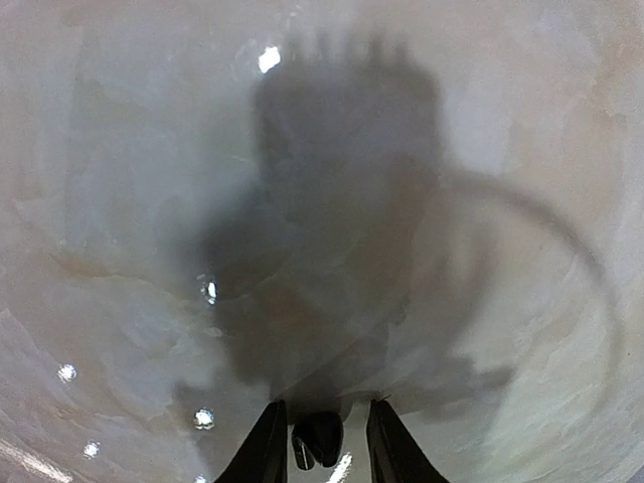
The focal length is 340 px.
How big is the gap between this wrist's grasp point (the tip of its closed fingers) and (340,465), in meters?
0.033

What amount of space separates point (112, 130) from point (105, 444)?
0.399 feet

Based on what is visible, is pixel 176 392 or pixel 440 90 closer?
pixel 440 90

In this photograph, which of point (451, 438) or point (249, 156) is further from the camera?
point (451, 438)

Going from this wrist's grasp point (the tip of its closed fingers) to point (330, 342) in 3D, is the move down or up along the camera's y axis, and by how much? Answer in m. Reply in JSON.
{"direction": "up", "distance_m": 0.027}

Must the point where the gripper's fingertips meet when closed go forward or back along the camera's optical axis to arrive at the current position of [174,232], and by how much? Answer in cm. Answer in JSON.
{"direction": "back", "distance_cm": 2.2}

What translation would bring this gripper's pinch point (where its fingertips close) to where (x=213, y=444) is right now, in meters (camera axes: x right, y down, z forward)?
(-0.039, 0.018, 0.007)

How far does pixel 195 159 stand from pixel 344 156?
3.0cm

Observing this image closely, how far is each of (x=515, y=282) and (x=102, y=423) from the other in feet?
0.479

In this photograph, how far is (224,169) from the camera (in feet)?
0.220

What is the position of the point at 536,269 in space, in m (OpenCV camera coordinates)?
(0.057, 0.008, 0.080)

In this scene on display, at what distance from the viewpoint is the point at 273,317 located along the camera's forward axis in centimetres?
8.1

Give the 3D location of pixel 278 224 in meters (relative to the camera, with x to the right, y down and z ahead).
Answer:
(-0.010, -0.003, 0.072)

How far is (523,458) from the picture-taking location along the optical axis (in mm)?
120

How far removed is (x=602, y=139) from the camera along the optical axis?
67 mm

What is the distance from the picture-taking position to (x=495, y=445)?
0.365ft

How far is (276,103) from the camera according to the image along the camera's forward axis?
63 millimetres

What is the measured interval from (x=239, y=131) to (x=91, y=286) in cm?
5.7

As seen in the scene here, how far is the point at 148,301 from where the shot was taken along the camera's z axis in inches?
3.07

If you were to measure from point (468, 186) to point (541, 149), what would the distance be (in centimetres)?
2.2

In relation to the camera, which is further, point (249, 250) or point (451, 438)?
point (451, 438)

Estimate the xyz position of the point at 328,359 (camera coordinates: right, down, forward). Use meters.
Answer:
(0.001, 0.031, 0.087)

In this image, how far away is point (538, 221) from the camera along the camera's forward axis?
75 millimetres

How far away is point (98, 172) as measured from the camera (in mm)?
65

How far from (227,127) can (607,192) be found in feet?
0.325
